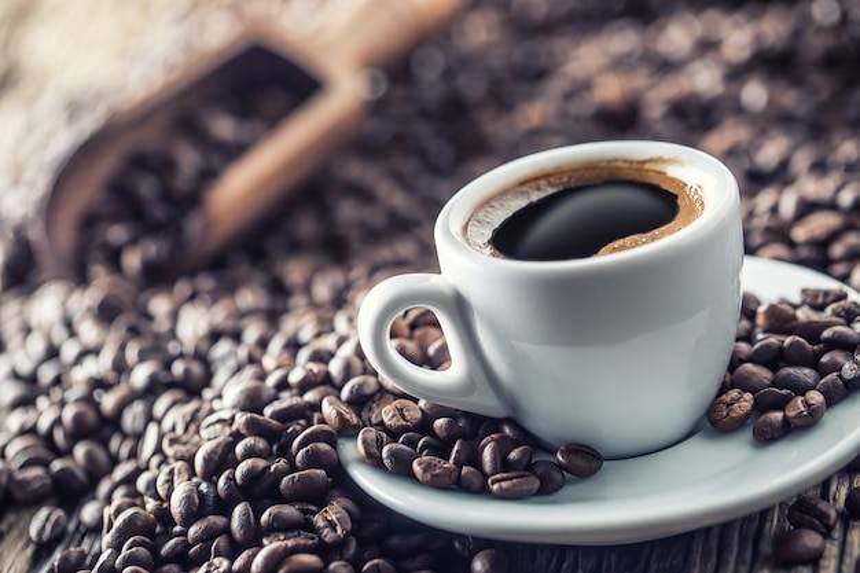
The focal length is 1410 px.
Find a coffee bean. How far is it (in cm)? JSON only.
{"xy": [513, 484], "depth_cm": 29.0}
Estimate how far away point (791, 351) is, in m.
0.313
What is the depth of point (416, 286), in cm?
29.4
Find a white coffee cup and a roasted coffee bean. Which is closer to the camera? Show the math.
White coffee cup: at (579, 315), depth ~ 28.3 cm
Roasted coffee bean: at (128, 528), depth ~ 31.2 cm
Comparison: 28.3 < 31.2
Answer: white coffee cup
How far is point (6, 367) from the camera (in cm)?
41.4
